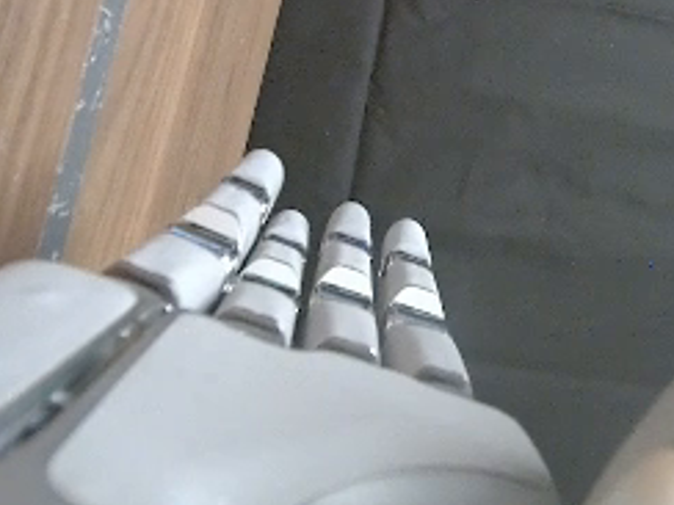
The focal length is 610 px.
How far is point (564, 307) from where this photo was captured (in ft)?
1.610

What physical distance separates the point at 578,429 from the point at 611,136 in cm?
22.7

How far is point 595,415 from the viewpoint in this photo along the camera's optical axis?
49.3 centimetres

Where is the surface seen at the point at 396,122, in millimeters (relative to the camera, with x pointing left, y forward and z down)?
(-51, 491, -98)

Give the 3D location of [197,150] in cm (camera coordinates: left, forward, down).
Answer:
(7.9, 37.5, -5.7)

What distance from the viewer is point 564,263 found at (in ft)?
1.605

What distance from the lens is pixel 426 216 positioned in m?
0.492

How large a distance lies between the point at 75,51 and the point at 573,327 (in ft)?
1.348

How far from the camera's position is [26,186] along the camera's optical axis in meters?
0.214

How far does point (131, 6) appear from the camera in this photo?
0.251 meters

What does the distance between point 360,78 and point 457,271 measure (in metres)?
0.165

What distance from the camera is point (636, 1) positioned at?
1.570 feet

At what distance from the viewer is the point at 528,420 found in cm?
49.6

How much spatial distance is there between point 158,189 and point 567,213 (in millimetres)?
324

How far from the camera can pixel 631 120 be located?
482 mm

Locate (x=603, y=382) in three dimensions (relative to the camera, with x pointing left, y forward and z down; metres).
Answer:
(-0.224, 0.492, 0.100)

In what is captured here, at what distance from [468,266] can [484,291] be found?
0.023 m
